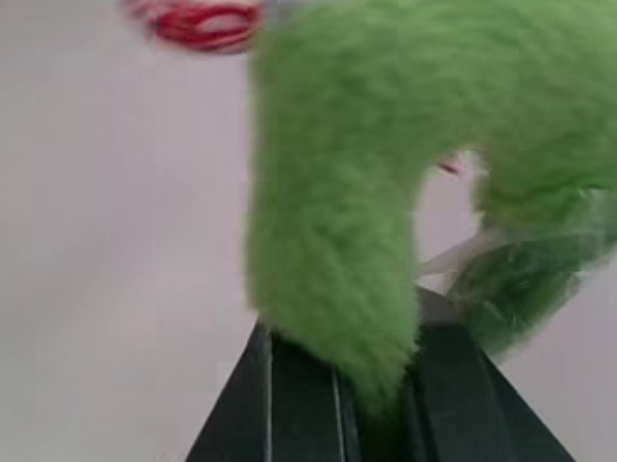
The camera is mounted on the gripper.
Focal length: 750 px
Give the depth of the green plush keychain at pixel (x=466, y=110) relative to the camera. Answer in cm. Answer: about 7.3 cm
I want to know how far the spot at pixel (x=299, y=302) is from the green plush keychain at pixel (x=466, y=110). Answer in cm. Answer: about 2.5 cm
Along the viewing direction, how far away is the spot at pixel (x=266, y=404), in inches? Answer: about 2.5 in
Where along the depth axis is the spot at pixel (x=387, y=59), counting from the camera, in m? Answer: about 0.069 m
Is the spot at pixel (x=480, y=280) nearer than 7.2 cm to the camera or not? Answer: no
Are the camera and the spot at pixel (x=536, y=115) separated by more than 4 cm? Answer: yes
